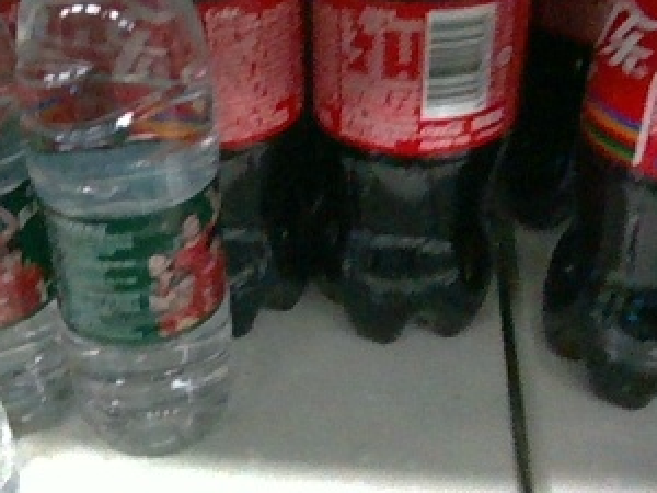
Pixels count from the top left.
Work out whether the spot at <241, 77> or the spot at <489, 408> is the more distant one.
The spot at <489, 408>

Along the viewing direction, how far away is the spot at <485, 474>, in millimetres? Write numbers in words.
Three hundred thirty-eight millimetres

Next, the distance between the spot at <241, 77> and the spot at <489, 408>. Answer in millimetres. Write numbers in words.
One hundred sixty-seven millimetres

